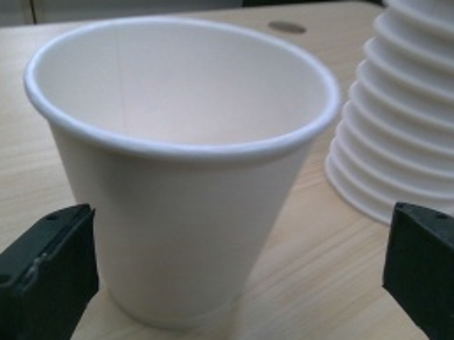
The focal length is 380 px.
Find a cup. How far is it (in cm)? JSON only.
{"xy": [187, 104], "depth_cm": 15.6}
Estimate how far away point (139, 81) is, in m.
0.143
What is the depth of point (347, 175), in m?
0.214
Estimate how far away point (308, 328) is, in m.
0.157
